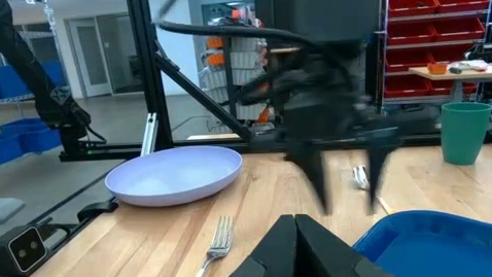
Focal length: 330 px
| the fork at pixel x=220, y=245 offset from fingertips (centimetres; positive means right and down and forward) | [-6, 17, 24] |
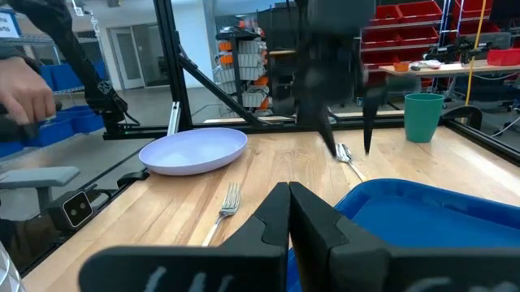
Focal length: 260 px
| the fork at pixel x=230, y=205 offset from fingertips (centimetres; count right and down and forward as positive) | [-6, 17, 24] |
